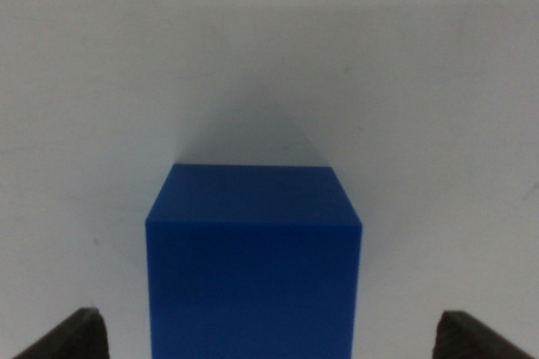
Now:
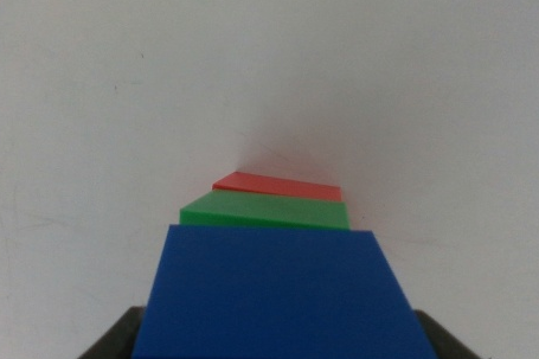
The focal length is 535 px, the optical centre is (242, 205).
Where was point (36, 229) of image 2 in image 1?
out of view
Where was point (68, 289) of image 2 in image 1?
out of view
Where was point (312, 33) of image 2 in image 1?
out of view
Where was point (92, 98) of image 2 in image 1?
out of view
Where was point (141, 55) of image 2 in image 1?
out of view
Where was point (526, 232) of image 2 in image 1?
out of view
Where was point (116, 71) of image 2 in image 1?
out of view
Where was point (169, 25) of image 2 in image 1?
out of view
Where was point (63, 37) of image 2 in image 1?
out of view
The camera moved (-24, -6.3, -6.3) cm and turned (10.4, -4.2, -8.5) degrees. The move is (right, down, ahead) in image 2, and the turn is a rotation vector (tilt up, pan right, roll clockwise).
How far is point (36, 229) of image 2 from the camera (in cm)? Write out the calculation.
Same point in image 1: out of view, so can't triangulate
Estimated depth ≈ 27.7 cm
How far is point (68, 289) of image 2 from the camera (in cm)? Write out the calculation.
Same point in image 1: out of view, so can't triangulate
Estimated depth ≈ 28.2 cm
